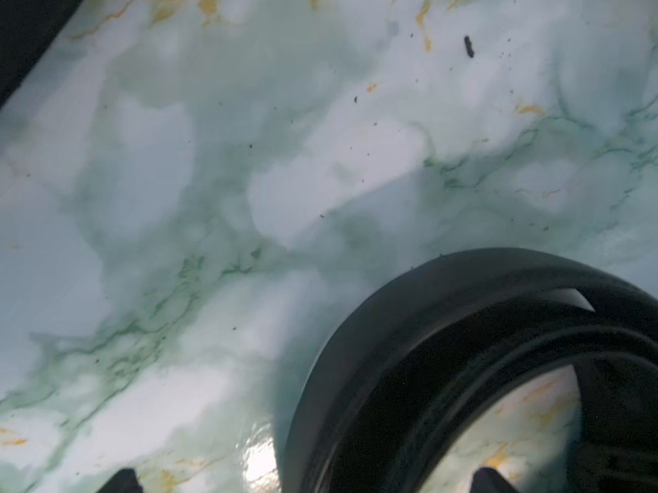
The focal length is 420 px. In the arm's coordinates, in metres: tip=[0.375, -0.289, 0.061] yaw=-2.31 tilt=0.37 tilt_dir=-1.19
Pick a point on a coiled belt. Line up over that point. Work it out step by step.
Coiled belt: pixel (384, 363)
Going straight down, the gripper lands at: (275, 398)
Error right in the image ≈ 0.023 m
Error up in the image ≈ 0.024 m
Image right, in the arm's axes = (cos(yaw), sin(yaw)) = (cos(-2.31), sin(-2.31)) = (-0.674, -0.739)
Image up, in the arm's axes = (-sin(yaw), cos(yaw)) = (0.739, -0.674)
Move = error right × image right + error up × image up = 0.023 × (-0.674, -0.739) + 0.024 × (0.739, -0.674) = (0.002, -0.033) m
New position = tip + move = (0.375, -0.289) + (0.002, -0.033) = (0.377, -0.322) m
Length of the move = √(0.002² + (-0.033)²) = 0.033 m
Lined up already (within 0.02 m)? 0.033 ≥ 0.02, so no
